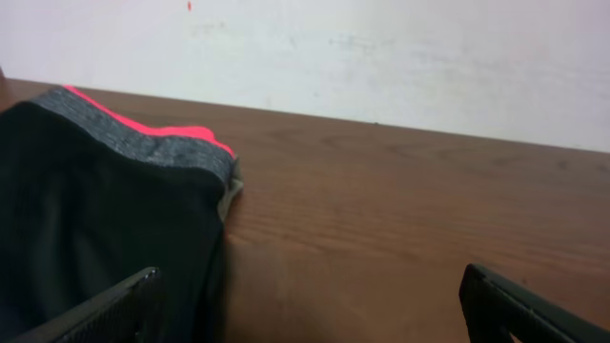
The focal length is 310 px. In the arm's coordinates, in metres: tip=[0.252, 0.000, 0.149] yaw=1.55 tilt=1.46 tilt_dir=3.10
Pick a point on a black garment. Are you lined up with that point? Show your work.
Black garment: at (109, 214)
Spot straight below the gripper: below the picture
Gap right in the picture ≈ -0.120 m
Gap up in the picture ≈ 0.093 m
Picture right, in the arm's axes = (cos(yaw), sin(yaw)) = (cos(1.55), sin(1.55)) = (0.021, 1.000)
Picture up, in the arm's axes = (-sin(yaw), cos(yaw)) = (-1.000, 0.021)
Move = gap right × picture right + gap up × picture up = -0.120 × (0.021, 1.000) + 0.093 × (-1.000, 0.021) = (-0.096, -0.118) m
Target = tip + move = (0.252, 0.000) + (-0.096, -0.118) = (0.156, -0.118) m
Length of the move = √((-0.096)² + (-0.118)²) = 0.152 m
Lined up (within 0.02 m)? 0.152 ≥ 0.02, so no
